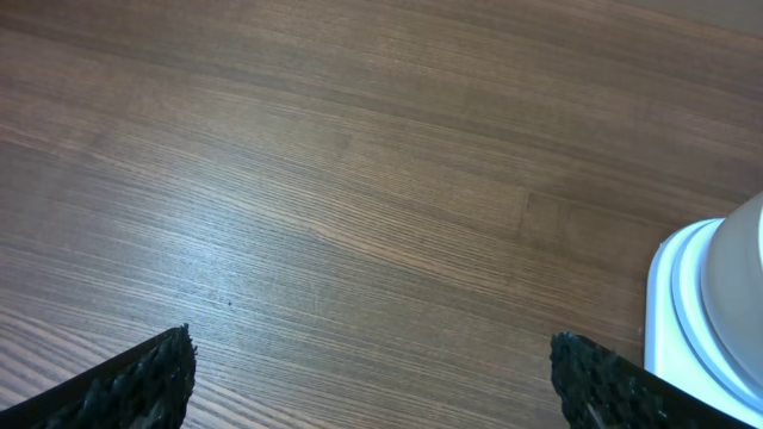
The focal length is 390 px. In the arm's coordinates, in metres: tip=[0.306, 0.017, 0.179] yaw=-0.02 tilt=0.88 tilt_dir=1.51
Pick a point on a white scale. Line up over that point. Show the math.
White scale: at (687, 358)
Where the gripper would land: (365, 375)
Offset right in the image ≈ 0.221 m
Offset up in the image ≈ 0.011 m
Image right, in the arm's axes = (cos(yaw), sin(yaw)) = (cos(-0.02), sin(-0.02)) = (1.000, -0.020)
Image up, in the arm's axes = (-sin(yaw), cos(yaw)) = (0.020, 1.000)
Move = offset right × image right + offset up × image up = 0.221 × (1.000, -0.020) + 0.011 × (0.020, 1.000) = (0.221, 0.007) m
Goal = tip + move = (0.306, 0.017) + (0.221, 0.007) = (0.527, 0.024) m
Length of the move = √(0.221² + 0.007²) = 0.221 m
Lined up before moving (within 0.02 m)? 0.221 ≥ 0.02, so no
